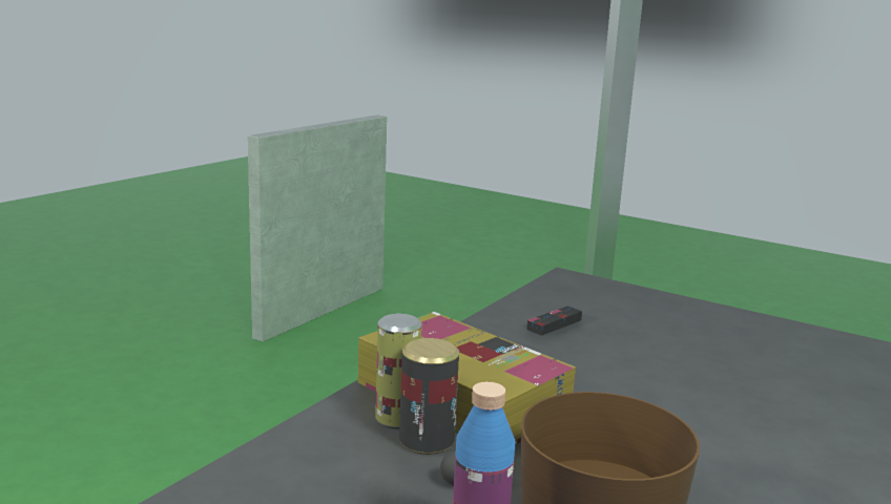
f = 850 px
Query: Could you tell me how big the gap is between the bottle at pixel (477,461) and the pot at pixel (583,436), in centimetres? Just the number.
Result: 4.1
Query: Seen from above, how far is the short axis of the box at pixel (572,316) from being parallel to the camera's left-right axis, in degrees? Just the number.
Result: 45
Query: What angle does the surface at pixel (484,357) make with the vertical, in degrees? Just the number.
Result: 90
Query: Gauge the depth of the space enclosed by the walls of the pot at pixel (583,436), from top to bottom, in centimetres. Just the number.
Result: 8.3
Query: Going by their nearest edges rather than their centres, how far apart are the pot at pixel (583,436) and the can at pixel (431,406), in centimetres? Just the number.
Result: 9.6
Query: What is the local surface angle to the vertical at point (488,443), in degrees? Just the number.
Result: 23
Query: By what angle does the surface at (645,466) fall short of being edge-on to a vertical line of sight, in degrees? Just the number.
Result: 5
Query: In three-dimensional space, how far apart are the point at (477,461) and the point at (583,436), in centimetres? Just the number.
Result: 25.1
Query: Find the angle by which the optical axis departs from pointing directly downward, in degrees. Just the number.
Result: 73
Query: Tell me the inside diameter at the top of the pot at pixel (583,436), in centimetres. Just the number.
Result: 17.8
